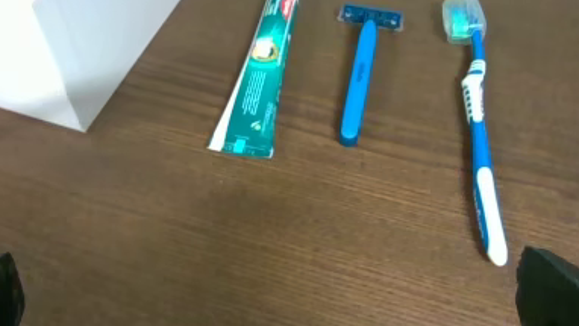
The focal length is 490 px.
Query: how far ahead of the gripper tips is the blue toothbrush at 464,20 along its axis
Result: Roughly 9.8 inches
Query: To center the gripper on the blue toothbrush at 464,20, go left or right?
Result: Right
